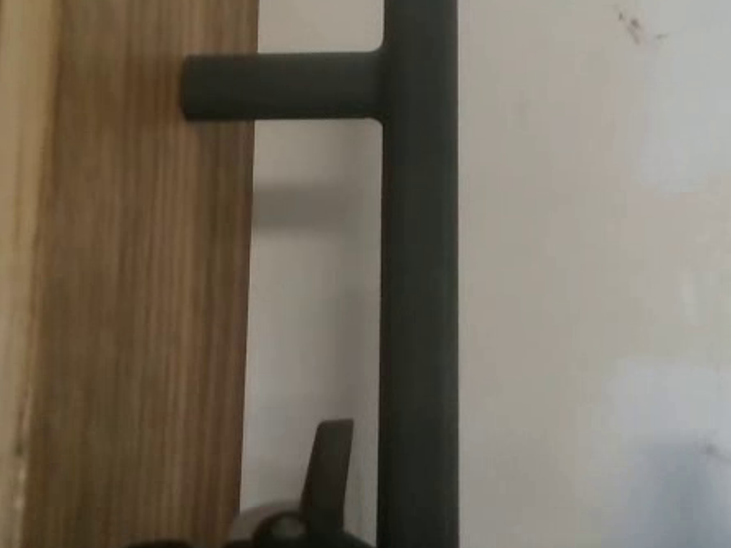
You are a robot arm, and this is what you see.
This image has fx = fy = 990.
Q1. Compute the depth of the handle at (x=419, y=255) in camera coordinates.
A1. 7.3 in

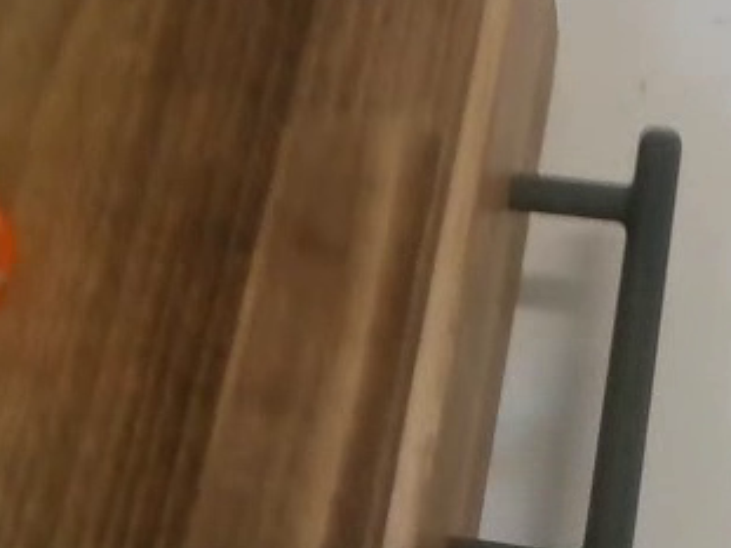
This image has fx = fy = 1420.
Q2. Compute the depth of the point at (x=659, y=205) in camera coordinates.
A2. 18.5 in

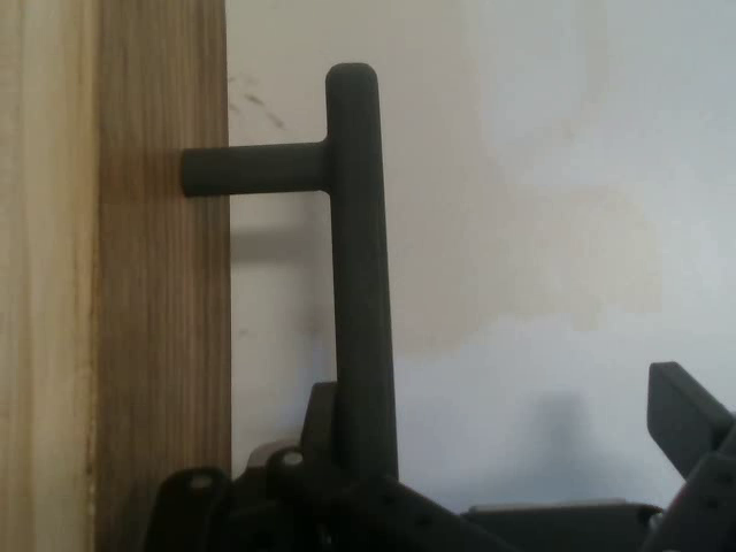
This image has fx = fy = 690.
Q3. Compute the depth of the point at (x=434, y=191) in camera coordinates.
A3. 10.2 in

